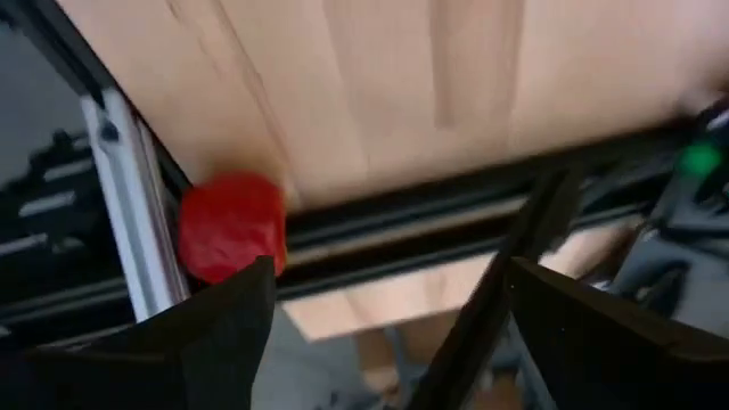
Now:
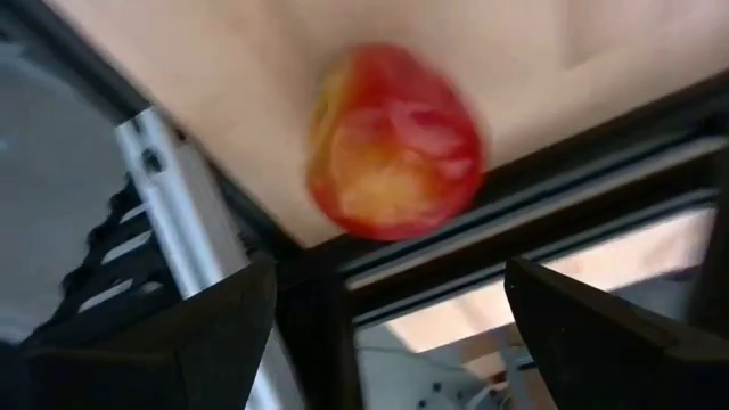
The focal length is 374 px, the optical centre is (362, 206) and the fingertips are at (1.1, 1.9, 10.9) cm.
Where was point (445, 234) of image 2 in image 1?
[341, 233]
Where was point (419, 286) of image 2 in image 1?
[316, 275]
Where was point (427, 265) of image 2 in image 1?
[324, 258]
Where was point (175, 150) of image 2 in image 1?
[130, 130]
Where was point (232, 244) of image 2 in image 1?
[163, 219]
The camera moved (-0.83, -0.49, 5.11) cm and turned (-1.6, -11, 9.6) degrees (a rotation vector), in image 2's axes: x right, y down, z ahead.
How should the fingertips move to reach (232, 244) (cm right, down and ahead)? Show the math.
Match in image 1: (163, 219)
Lens distortion: small, but there's too little parallax to triangulate reliably
Estimated depth ≈ 15.3 cm
Right of the camera = (x - centre x) * depth / focal length = (232 - 362) * 15.3 / 374 = -5.3 cm
Down from the camera = (y - centre y) * depth / focal length = (244 - 206) * 15.3 / 374 = 1.6 cm
Offset = (right, down, depth) - fingertips = (-5.3, 1.6, 15.3) - (1.1, 1.9, 10.9) = (-6.4, -0.3, 4.4) cm
Is that point where the fingertips would close? no
